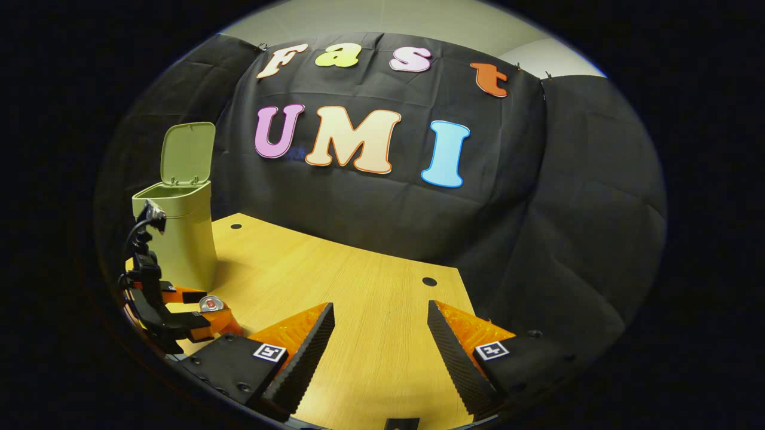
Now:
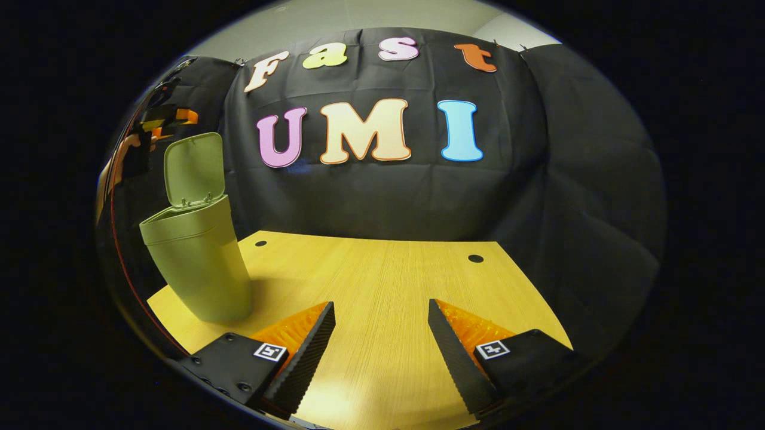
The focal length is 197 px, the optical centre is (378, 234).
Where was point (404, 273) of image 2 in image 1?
[352, 282]
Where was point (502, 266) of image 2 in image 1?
[453, 294]
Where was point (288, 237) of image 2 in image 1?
[262, 225]
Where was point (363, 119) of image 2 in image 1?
[354, 127]
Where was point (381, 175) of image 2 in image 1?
[358, 185]
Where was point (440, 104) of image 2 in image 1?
[433, 123]
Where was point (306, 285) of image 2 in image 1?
[265, 274]
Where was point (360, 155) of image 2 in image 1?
[342, 162]
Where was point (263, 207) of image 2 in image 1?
[246, 191]
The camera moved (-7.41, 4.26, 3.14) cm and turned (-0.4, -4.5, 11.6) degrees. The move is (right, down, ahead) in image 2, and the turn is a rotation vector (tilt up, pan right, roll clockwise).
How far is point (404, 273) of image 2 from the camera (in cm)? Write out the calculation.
Same point in image 1: (352, 282)
Lens distortion: too large to triangulate
Estimated depth ≈ 55.3 cm
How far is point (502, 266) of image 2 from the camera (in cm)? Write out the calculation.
Same point in image 1: (453, 294)
Lens distortion: too large to triangulate
Estimated depth ≈ 55.0 cm
